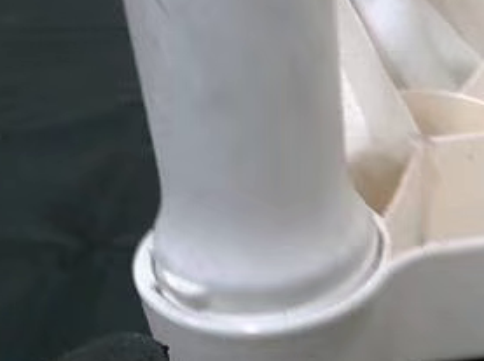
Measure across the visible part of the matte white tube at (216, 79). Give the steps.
Real size ≈ 3.4 cm
Edge pixels: (144, 89), (338, 63)
Size in the image = √((338 − 144)² + (89 − 63)²) = 196 px
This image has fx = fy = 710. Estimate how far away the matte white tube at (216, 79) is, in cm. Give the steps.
Depth = focal length × real size ÷ size in the image = 710 × 3.4 ÷ 196 = 12.3 cm
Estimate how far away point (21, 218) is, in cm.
23.5
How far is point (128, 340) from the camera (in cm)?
9.3
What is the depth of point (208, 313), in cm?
13.9
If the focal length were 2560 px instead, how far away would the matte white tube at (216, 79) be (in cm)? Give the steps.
Depth = focal length × real size ÷ size in the image = 2560 × 3.4 ÷ 196 = 44.4 cm
